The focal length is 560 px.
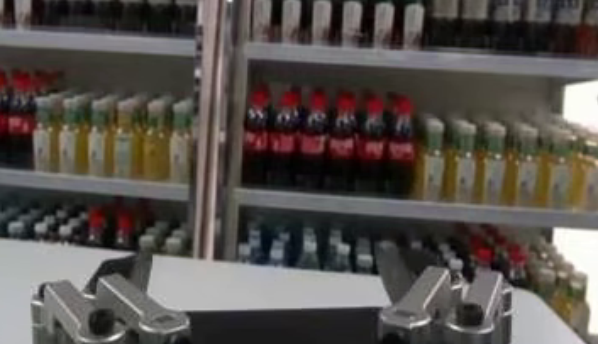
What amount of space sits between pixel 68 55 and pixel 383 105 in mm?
946

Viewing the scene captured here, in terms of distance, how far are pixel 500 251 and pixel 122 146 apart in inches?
38.05

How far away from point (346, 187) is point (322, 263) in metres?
0.202

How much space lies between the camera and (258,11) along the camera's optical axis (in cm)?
133.6

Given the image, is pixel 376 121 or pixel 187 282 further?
pixel 376 121

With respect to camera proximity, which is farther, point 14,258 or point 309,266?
point 309,266

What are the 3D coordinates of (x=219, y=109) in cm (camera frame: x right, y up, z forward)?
(-18.2, 14.2, 125.4)

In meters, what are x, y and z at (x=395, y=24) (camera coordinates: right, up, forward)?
(0.230, 0.356, 1.361)

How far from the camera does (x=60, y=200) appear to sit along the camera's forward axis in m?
1.629

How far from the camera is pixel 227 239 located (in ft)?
4.625

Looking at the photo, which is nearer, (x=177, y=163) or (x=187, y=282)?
(x=187, y=282)

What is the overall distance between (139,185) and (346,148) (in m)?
0.513

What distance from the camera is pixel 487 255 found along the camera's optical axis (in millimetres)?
1403

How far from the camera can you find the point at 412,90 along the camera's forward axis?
165.0 cm

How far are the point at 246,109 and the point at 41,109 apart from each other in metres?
0.520

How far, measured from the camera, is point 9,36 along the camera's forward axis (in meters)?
1.330

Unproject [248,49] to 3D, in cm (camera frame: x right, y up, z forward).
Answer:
(-12.4, 29.1, 132.1)

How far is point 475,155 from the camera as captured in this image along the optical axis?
1.368 metres

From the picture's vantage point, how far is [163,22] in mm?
1368

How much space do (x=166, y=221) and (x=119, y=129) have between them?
32.1 cm

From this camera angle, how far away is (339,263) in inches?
55.19
